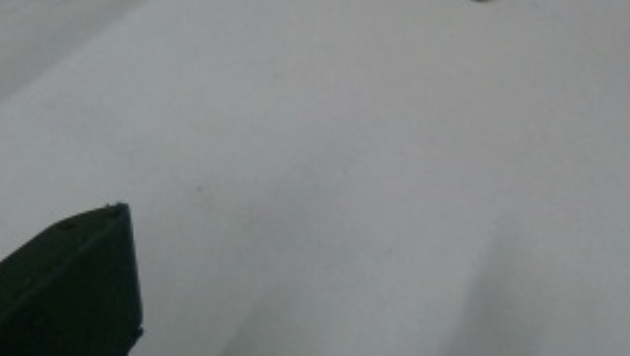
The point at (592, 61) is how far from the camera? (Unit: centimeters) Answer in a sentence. The point at (592, 61) is at a depth of 20.3 centimeters.
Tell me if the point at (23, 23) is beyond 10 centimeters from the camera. Yes
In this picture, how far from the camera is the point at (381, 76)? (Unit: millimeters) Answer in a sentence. The z-distance from the camera to the point at (381, 76) is 186 millimeters.
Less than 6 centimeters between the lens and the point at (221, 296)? No
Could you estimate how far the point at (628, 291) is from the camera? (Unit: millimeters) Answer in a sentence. The point at (628, 291) appears at a camera distance of 142 millimeters.
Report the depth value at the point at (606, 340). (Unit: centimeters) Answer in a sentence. Measured from the camera, the point at (606, 340) is 13.3 centimeters away.
